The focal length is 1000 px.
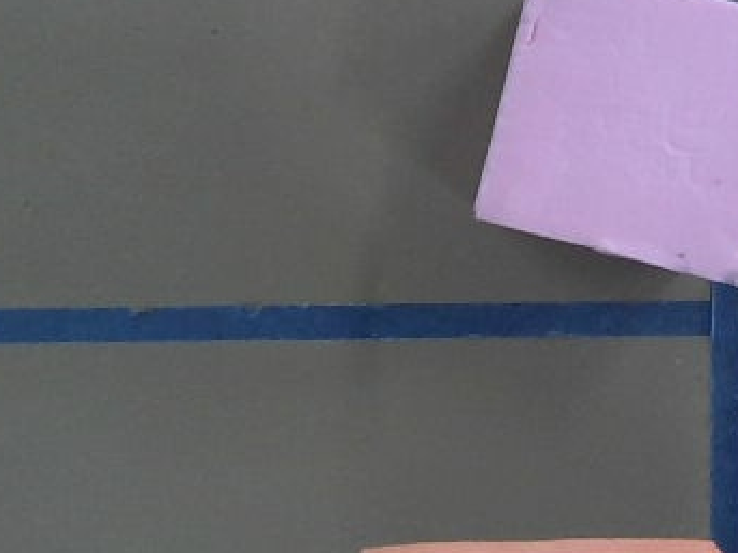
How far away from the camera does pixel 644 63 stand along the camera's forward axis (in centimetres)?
21.3

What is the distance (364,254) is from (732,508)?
128 millimetres

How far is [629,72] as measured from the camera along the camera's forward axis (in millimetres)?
214

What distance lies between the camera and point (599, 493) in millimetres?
285

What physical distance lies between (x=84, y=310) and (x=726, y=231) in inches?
7.00

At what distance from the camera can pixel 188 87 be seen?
0.933ft

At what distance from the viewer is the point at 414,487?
29.0cm

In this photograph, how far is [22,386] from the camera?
298 millimetres

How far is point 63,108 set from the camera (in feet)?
0.95

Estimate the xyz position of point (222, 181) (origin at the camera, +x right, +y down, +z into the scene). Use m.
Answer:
(-0.041, -0.027, 0.286)

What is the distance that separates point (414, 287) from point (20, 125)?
118 mm

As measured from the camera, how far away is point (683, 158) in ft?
0.70

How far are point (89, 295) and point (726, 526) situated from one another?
0.631ft

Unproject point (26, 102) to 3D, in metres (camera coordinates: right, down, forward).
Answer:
(-0.095, -0.049, 0.289)

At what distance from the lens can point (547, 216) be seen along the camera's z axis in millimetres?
219

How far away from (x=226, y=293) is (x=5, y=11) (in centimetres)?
9.9

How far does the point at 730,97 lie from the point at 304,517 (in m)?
0.17

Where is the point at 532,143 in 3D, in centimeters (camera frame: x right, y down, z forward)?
(3.6, -2.9, 21.7)
